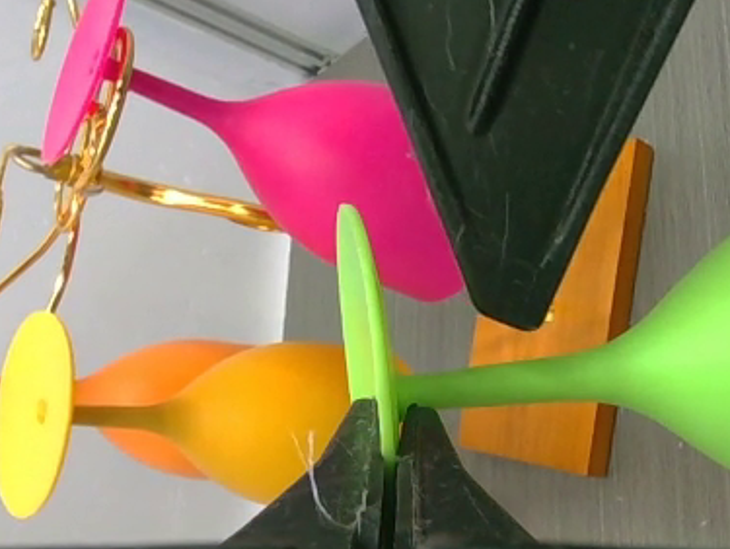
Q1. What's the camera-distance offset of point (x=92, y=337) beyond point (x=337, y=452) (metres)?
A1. 0.635 m.

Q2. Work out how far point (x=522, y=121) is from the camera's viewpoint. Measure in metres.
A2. 0.132 m.

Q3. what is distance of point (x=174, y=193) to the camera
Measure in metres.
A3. 0.361 m.

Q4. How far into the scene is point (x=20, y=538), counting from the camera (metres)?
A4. 0.664 m.

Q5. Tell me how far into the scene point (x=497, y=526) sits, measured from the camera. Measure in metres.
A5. 0.084 m.

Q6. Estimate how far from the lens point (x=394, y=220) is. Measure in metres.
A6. 0.300 m.

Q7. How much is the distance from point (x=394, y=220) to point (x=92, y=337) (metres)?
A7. 0.531 m.

